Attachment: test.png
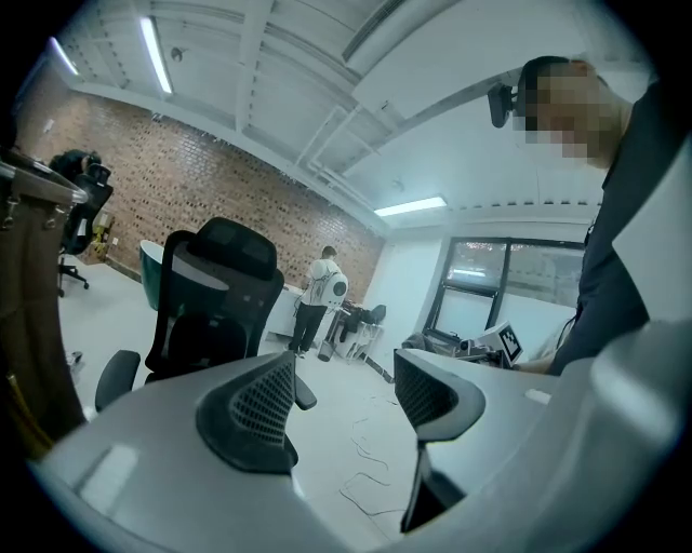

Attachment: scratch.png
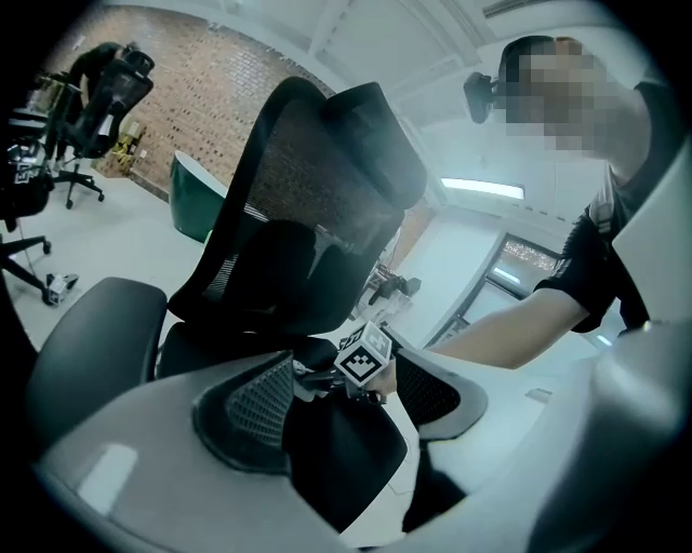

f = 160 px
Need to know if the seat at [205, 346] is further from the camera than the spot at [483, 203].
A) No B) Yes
A)
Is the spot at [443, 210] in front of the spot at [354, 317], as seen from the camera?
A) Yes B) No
B)
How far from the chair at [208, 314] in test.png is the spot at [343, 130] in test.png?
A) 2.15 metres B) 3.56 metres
A)
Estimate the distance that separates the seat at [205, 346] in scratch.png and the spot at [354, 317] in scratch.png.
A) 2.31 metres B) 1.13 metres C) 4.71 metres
A)
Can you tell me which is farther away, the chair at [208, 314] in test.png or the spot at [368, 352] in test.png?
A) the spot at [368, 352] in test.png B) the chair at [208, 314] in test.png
A)
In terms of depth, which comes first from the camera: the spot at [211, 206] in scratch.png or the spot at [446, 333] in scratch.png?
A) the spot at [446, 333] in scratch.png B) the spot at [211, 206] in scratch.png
B)
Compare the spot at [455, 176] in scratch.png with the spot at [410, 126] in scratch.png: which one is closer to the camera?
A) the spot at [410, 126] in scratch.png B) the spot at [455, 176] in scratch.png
A)
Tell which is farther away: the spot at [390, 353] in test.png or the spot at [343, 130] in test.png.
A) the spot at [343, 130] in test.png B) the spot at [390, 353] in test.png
B)
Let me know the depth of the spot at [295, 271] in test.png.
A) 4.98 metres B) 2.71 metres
B)
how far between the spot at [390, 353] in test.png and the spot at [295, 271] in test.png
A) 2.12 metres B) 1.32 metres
A)
